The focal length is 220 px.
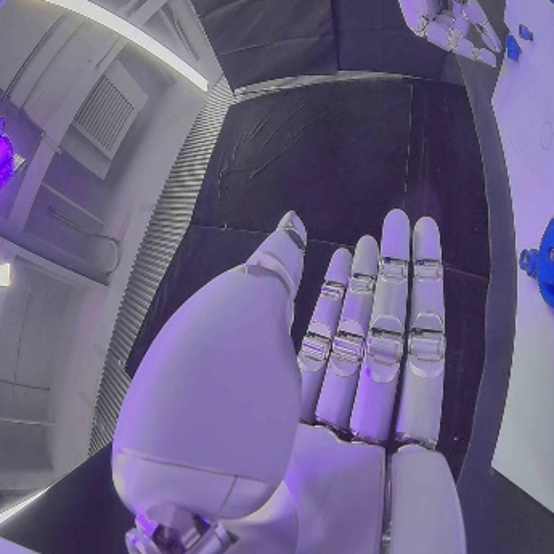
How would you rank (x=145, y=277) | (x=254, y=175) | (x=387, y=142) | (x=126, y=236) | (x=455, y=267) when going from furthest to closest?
1. (x=126, y=236)
2. (x=145, y=277)
3. (x=254, y=175)
4. (x=387, y=142)
5. (x=455, y=267)

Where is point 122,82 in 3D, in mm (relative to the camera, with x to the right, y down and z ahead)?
(-1418, -1495, 1449)

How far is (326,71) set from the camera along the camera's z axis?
973mm

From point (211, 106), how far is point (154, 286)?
1.18m

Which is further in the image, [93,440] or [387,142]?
[93,440]

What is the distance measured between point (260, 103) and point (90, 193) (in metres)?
1.73

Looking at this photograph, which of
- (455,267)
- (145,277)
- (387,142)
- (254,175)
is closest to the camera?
(455,267)

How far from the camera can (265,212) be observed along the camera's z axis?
917 mm

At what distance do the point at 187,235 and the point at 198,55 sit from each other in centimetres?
193.5

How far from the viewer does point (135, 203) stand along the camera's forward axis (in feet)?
5.25

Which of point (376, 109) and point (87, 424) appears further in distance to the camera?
point (87, 424)

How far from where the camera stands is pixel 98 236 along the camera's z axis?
1.62 metres

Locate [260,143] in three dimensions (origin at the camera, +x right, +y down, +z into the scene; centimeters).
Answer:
(-8.0, -55.9, 106.5)

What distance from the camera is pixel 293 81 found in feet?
3.58

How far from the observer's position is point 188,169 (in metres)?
1.35

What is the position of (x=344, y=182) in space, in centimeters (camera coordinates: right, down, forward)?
(25.6, -29.0, 78.3)

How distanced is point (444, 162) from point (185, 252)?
3.965 feet

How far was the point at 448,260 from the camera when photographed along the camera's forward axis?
54.5cm

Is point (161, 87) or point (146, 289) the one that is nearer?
point (146, 289)

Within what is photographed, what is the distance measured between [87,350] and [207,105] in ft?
6.15

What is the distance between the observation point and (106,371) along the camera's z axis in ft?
4.00

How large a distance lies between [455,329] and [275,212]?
0.73 meters

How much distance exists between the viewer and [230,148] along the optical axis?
118.3 cm
